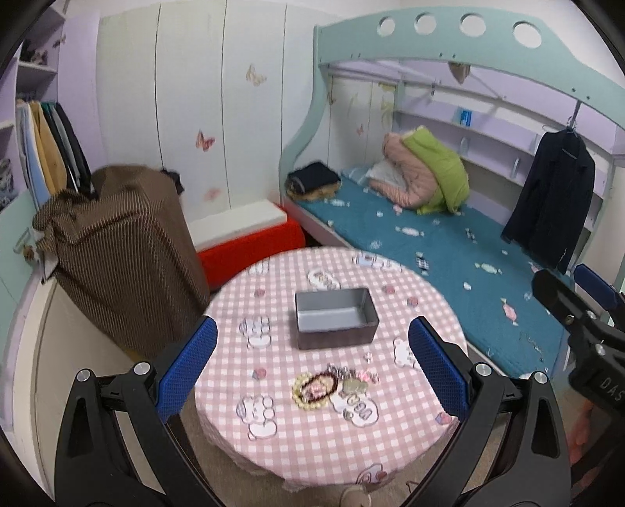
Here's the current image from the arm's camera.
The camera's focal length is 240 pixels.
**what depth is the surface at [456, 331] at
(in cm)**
43.5

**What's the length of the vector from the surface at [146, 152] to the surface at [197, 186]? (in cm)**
40.8

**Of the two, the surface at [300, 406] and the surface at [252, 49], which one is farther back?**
surface at [252, 49]

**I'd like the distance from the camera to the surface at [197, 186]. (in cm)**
133.1

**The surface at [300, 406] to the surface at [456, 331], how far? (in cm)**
35.5

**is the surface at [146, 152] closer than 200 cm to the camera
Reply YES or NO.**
YES

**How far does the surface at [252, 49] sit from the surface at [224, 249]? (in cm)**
122.6

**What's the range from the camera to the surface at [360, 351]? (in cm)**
41.6

